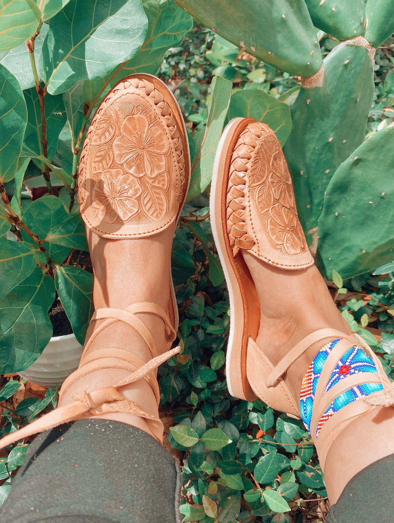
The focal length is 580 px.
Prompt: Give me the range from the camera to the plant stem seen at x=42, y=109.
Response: ~52.6 centimeters.

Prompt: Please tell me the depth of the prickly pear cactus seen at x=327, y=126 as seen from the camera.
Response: ~59.3 centimeters.

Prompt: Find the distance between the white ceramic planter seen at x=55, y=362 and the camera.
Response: ~59.9 centimeters.

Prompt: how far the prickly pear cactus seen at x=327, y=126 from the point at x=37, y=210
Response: ~30.4 centimeters.

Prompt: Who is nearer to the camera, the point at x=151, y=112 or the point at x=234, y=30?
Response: The point at x=234, y=30.

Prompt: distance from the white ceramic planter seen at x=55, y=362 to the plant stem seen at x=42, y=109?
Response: ~25.5 centimeters.

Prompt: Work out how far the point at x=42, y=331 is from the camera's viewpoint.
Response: ~52.2 centimeters.

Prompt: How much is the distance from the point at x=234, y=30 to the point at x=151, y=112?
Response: ~13.2 centimeters.

